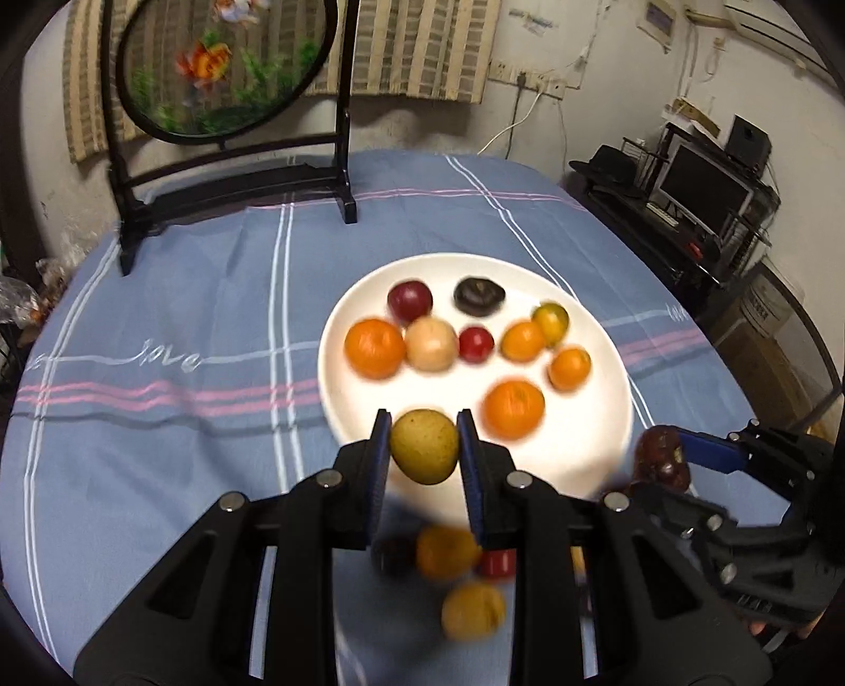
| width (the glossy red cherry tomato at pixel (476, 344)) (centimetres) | 2.9 |
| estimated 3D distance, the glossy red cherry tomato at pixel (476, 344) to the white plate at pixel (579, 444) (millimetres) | 116 |
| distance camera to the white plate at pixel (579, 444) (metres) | 0.224 |
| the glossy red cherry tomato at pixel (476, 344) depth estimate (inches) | 9.9 |
